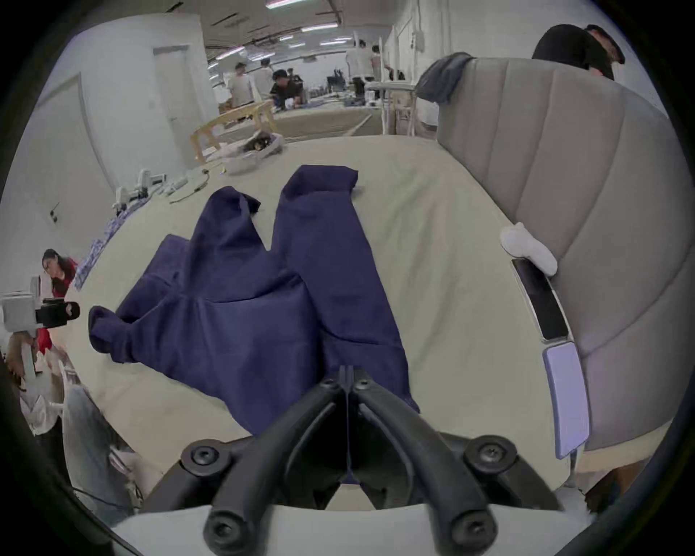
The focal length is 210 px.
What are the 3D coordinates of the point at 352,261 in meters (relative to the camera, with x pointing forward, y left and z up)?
(0.285, -0.006, 0.023)

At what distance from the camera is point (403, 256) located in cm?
30.0

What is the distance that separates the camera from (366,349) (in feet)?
0.696

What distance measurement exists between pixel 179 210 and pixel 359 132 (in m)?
1.697

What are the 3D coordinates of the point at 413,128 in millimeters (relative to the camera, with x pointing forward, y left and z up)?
(1134, -457, 1042)

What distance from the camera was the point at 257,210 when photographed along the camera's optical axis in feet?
1.376

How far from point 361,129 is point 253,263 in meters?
1.865

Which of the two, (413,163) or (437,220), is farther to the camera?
(413,163)

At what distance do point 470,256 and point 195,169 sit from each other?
1.309m

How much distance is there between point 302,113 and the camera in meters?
1.524

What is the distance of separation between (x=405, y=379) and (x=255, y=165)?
75.5 cm

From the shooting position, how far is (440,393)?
0.182 meters

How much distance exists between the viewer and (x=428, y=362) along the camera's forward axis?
204 mm

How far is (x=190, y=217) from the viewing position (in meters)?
0.456

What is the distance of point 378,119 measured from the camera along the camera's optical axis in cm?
148.3

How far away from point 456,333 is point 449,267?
0.344 feet

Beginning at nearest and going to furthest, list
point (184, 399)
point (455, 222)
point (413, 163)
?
1. point (184, 399)
2. point (455, 222)
3. point (413, 163)

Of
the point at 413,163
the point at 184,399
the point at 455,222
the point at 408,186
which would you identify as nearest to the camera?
the point at 184,399

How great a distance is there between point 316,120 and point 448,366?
2.045 meters

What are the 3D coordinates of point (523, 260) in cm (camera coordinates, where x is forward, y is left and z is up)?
(27.6, -31.0, 3.3)

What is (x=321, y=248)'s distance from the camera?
0.997 feet

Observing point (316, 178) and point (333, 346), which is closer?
point (333, 346)
